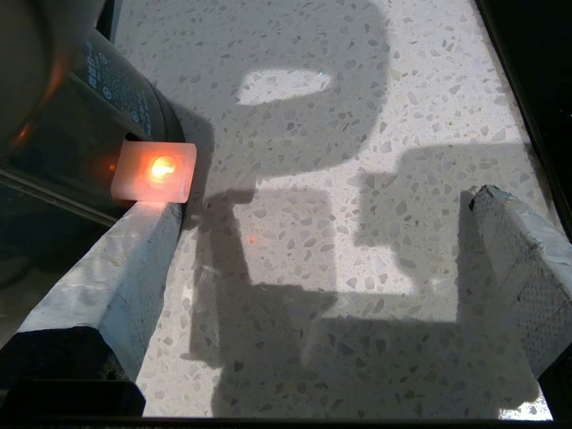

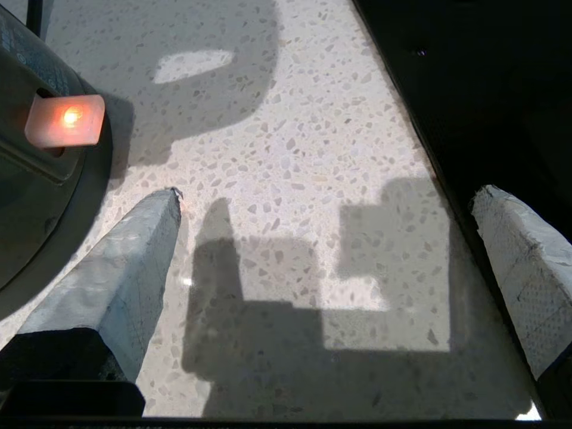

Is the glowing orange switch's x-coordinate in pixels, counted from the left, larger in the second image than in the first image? No
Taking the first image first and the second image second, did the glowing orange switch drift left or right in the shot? Left
